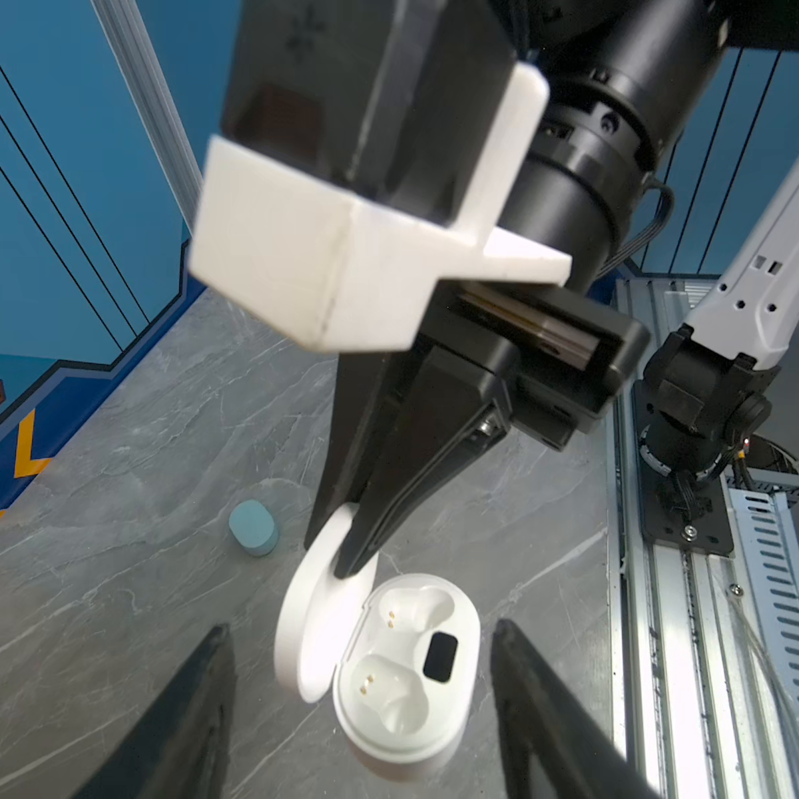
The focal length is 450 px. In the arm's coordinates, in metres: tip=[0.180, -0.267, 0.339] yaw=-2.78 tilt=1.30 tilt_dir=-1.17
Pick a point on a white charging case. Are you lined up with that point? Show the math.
White charging case: at (407, 680)
Going straight down, the gripper lands at: (396, 719)
Gap right in the image ≈ 0.004 m
Gap up in the image ≈ 0.009 m
Image right, in the arm's axes = (cos(yaw), sin(yaw)) = (cos(-2.78), sin(-2.78)) = (-0.935, -0.354)
Image up, in the arm's axes = (-sin(yaw), cos(yaw)) = (0.354, -0.935)
Move = gap right × image right + gap up × image up = 0.004 × (-0.935, -0.354) + 0.009 × (0.354, -0.935) = (-0.001, -0.010) m
Goal = tip + move = (0.180, -0.267) + (-0.001, -0.010) = (0.179, -0.277) m
Distance to move = √((-0.001)² + (-0.010)²) = 0.010 m
Lined up (within 0.02 m)? 0.010 < 0.02, so yes
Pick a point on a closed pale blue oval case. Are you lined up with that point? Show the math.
Closed pale blue oval case: at (254, 527)
Going straight down, the gripper lands at: (396, 719)
Gap right in the image ≈ -0.169 m
Gap up in the image ≈ 0.224 m
Image right, in the arm's axes = (cos(yaw), sin(yaw)) = (cos(-2.78), sin(-2.78)) = (-0.935, -0.354)
Image up, in the arm's axes = (-sin(yaw), cos(yaw)) = (0.354, -0.935)
Move = gap right × image right + gap up × image up = -0.169 × (-0.935, -0.354) + 0.224 × (0.354, -0.935) = (0.237, -0.150) m
Goal = tip + move = (0.180, -0.267) + (0.237, -0.150) = (0.417, -0.417) m
Distance to move = √(0.237² + (-0.150)²) = 0.280 m
Lined up (within 0.02 m)? 0.280 ≥ 0.02, so no
